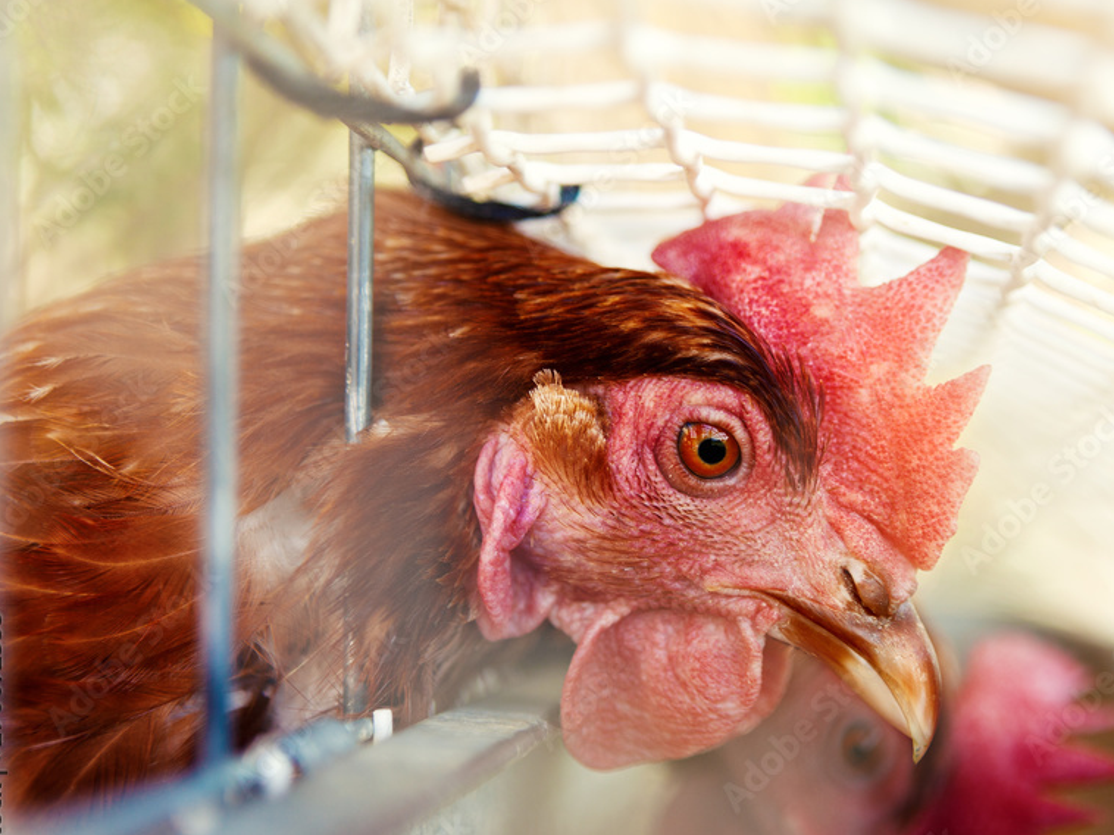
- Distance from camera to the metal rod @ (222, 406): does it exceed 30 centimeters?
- No
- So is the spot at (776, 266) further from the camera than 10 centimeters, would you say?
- Yes
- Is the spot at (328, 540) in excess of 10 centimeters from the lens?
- Yes
